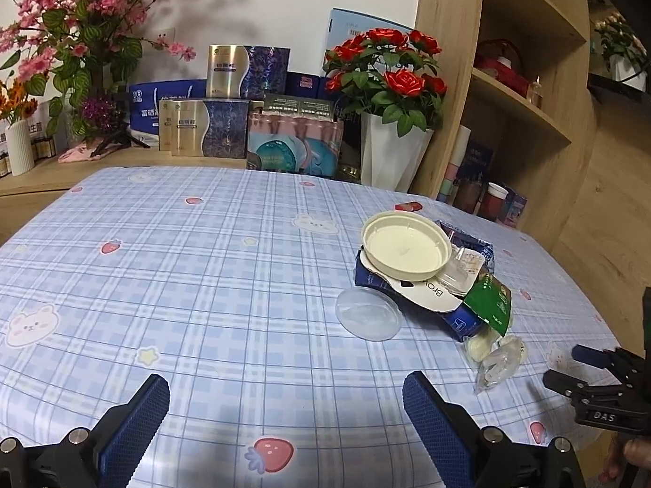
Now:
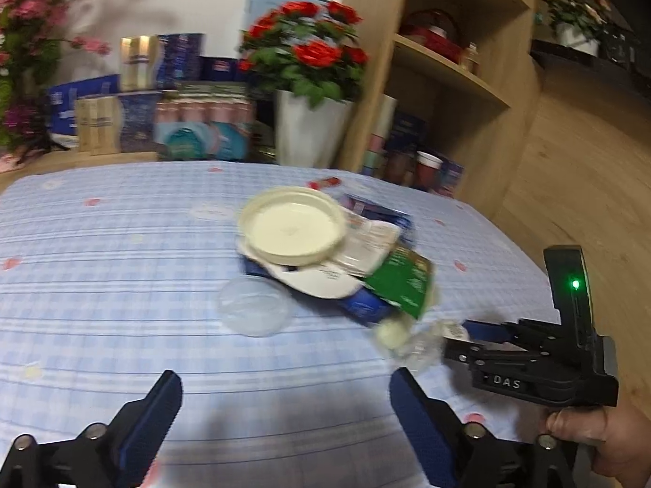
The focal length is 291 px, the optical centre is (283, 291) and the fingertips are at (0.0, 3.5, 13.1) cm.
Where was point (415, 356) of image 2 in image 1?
[498, 367]
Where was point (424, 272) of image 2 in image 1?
[506, 297]
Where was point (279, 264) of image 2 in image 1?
[396, 278]
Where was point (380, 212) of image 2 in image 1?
[465, 240]
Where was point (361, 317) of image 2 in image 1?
[457, 331]
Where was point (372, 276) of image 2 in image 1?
[467, 296]
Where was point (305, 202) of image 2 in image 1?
[413, 226]
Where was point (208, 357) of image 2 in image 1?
[333, 355]
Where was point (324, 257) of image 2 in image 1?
[433, 276]
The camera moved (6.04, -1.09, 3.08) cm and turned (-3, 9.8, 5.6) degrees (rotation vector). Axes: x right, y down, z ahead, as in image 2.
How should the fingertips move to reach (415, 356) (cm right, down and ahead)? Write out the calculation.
In image 1: (498, 367)
Lens distortion: too large to triangulate
Estimated depth ≈ 21.6 cm
Right of the camera ≈ 10.8 cm
Down from the camera ≈ 5.3 cm
Offset = (right, down, depth) - fingertips = (10.8, 5.3, 21.6) - (0.0, 3.5, 13.1) = (10.8, 1.8, 8.5) cm
Between the fingers? no
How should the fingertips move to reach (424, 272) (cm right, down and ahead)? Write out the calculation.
In image 1: (506, 297)
Lens distortion: too large to triangulate
Estimated depth ≈ 25.2 cm
Right of the camera ≈ 13.3 cm
Down from the camera ≈ -1.8 cm
Offset = (right, down, depth) - fingertips = (13.3, -1.8, 25.2) - (0.0, 3.5, 13.1) = (13.3, -5.3, 12.1) cm
Between the fingers? no
